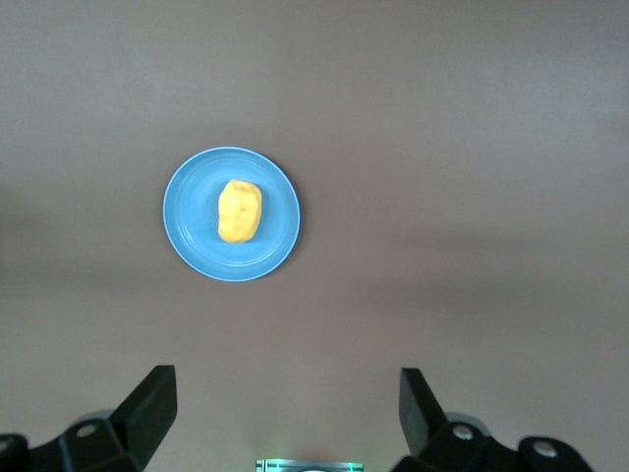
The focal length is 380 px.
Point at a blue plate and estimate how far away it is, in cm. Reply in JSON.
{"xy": [195, 187], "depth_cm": 56.1}
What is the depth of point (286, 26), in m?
0.517
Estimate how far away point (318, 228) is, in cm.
58.2
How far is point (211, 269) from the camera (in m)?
0.581
